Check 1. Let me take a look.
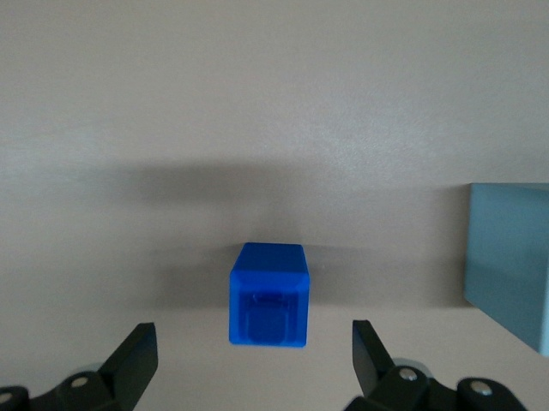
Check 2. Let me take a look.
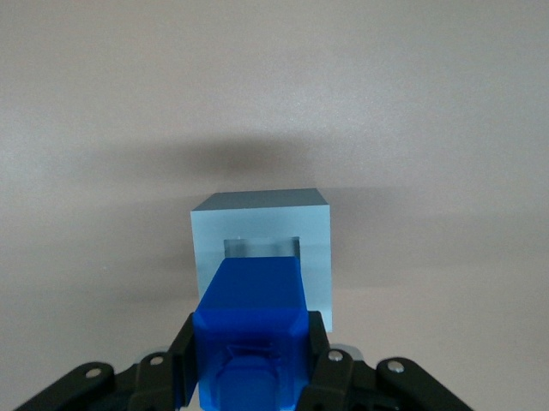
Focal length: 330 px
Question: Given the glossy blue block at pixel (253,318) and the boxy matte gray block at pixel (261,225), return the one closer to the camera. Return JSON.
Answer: {"answer": "glossy blue block"}

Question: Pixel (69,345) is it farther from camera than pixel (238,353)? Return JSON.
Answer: {"answer": true}

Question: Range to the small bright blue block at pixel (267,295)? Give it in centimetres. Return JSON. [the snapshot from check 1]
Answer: {"answer_cm": 17.9}

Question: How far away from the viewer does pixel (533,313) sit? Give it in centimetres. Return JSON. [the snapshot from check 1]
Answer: {"answer_cm": 18.2}

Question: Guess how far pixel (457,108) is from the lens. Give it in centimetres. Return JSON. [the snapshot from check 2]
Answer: {"answer_cm": 27.6}

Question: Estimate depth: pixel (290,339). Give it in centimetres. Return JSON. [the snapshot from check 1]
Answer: {"answer_cm": 17.7}

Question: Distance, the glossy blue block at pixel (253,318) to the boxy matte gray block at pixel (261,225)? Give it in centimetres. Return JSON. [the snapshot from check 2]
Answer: {"answer_cm": 9.4}

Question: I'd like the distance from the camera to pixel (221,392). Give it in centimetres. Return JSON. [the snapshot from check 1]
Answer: {"answer_cm": 26.5}

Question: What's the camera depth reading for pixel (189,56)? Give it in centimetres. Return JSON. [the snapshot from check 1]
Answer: {"answer_cm": 23.9}

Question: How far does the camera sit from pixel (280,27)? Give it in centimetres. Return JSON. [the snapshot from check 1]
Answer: {"answer_cm": 23.6}

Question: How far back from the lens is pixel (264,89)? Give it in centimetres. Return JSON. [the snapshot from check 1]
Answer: {"answer_cm": 24.1}

